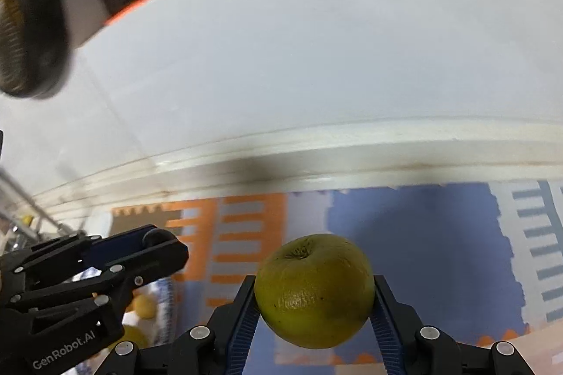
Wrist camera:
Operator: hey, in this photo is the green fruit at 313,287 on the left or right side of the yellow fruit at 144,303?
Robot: right
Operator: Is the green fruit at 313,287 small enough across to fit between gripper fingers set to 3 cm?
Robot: No
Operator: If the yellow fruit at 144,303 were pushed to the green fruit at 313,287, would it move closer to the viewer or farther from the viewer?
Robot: closer
